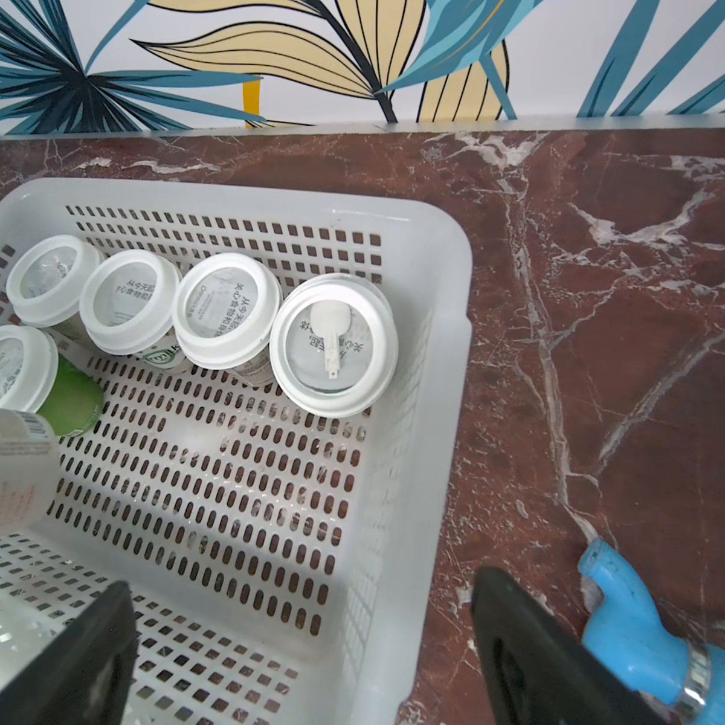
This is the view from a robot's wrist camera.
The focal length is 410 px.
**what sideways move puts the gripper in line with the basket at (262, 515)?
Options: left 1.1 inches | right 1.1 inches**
left 1.1 inches

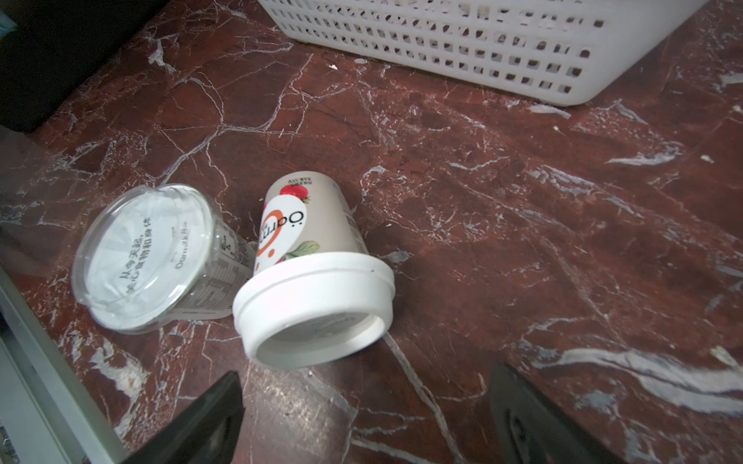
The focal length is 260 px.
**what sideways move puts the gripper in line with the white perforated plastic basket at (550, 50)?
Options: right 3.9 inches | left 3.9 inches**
right 3.9 inches

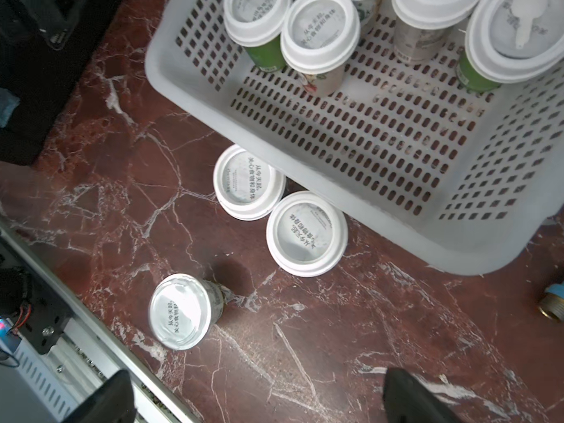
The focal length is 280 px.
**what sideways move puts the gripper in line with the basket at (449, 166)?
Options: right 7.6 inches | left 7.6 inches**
right 7.6 inches

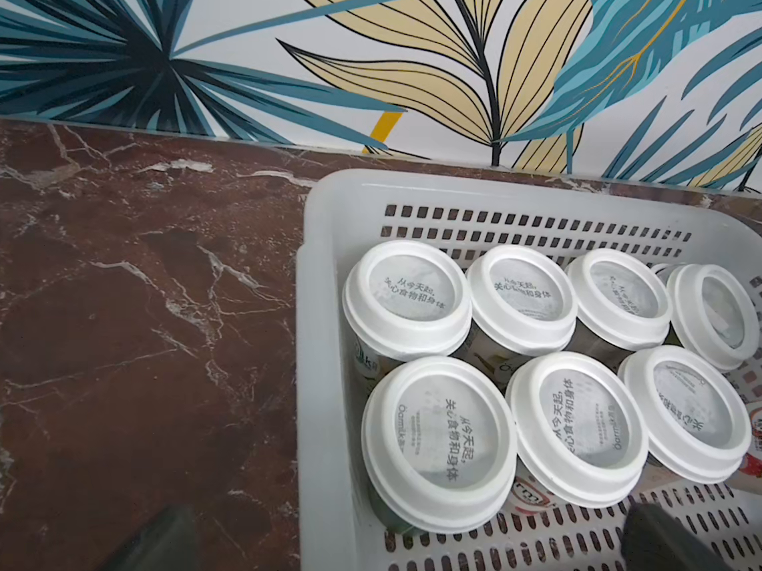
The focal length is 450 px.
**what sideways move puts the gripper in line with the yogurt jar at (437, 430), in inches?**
Right 0.5 inches.

